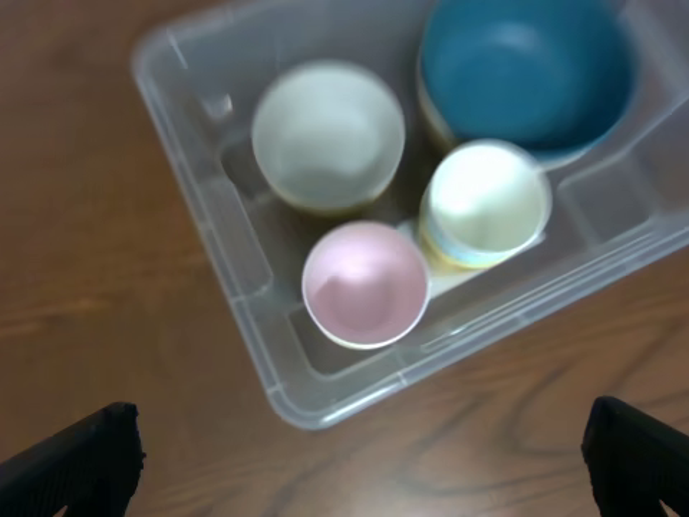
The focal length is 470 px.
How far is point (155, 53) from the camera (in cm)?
31.1
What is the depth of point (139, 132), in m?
0.442
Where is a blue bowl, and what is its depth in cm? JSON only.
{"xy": [527, 65], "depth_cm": 42.7}
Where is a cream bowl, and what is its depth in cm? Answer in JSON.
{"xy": [327, 137], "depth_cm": 41.8}
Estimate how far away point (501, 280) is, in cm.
41.9
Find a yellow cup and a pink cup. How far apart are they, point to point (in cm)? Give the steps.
Yellow cup: at (485, 201), depth ≈ 34.4 cm
Pink cup: at (365, 282), depth ≈ 30.0 cm
Gap across the image ≈ 10.7 cm
Depth gap = 34.4 - 30.0 = 4.4 cm
Straight-line distance = √(gap across the image² + depth gap²) = √(10.7² + 4.4²) = 11.6 cm
